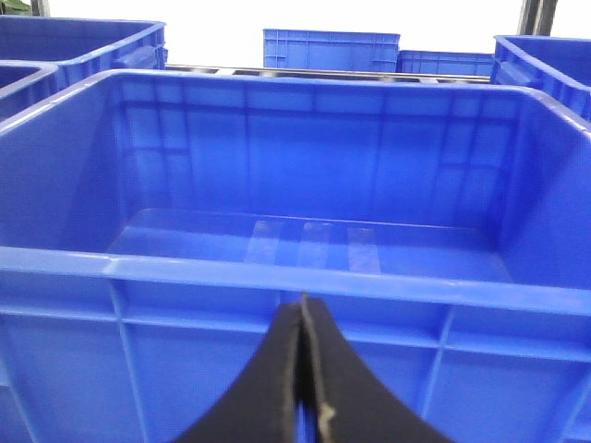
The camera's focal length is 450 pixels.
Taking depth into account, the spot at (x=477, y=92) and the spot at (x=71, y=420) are 416 millimetres apart.
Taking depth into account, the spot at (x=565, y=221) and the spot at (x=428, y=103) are 163 millimetres apart.
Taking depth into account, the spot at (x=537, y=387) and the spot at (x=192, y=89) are 385 millimetres apart.
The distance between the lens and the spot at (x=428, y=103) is 443 millimetres.
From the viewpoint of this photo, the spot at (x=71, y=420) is 242 millimetres away.
